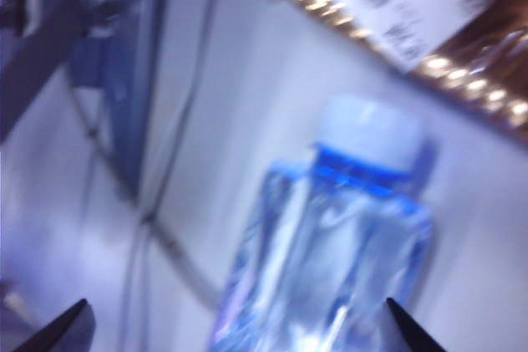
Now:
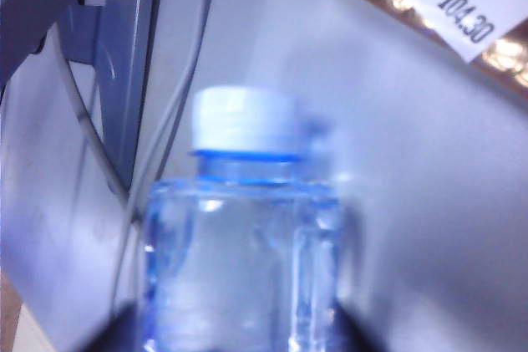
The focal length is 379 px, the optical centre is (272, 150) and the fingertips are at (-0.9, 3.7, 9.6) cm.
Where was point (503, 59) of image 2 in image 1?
[433, 71]
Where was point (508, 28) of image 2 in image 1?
[433, 48]
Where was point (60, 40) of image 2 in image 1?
[69, 69]
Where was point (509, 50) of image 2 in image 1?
[437, 64]
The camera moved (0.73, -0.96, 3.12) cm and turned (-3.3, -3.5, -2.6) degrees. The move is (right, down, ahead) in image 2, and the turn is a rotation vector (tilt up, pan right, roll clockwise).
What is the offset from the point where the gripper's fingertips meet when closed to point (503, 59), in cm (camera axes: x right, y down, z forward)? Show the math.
Match in image 1: (433, 71)
Lens distortion: small
Corrected for the turn = (433, 71) rotated by (3.3, 3.5, 2.6) degrees = (468, 54)
Shift in x = 468 - 503 = -35 px
Pixels from centre = 468 - 272 = 196 px
Depth = (focal length * move right - pixels from centre * move ahead) / shift = (379 * 0.73 - 196 * 3.12) / (-35) = (276.67 - 611.52) / (-35) = -334.85 / (-35) = 9.6 cm
Right of the camera = (x - centre x) * depth / focal length = (503 - 272) * 9.6 / 379 = 5.9 cm
Down from the camera = (y - centre y) * depth / focal length = (59 - 150) * 9.6 / 379 = -2.3 cm
From the fingertips = (right, down, depth) - fingertips = (5.9, -2.3, 9.6) - (-0.9, 3.7, 9.6) = (6.8, -6.0, 0.0) cm
If I closed now, would that point be between the fingertips? no
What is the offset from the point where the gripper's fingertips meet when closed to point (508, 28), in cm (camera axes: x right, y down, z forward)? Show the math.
Match in image 1: (433, 48)
Lens distortion: small
Corrected for the turn = (433, 48) rotated by (3.3, 3.5, 2.6) degrees = (469, 29)
Shift in x = 469 - 508 = -39 px
Pixels from centre = 469 - 272 = 197 px
Depth = (focal length * move right - pixels from centre * move ahead) / shift = (379 * 0.73 - 197 * 3.12) / (-39) = (276.67 - 614.64) / (-39) = -337.97 / (-39) = 8.7 cm
Right of the camera = (x - centre x) * depth / focal length = (508 - 272) * 8.7 / 379 = 5.4 cm
Down from the camera = (y - centre y) * depth / focal length = (28 - 150) * 8.7 / 379 = -2.8 cm
From the fingertips = (right, down, depth) - fingertips = (5.4, -2.8, 8.7) - (-0.9, 3.7, 9.6) = (6.3, -6.5, -0.9) cm
If I closed now, would that point be between the fingertips? no
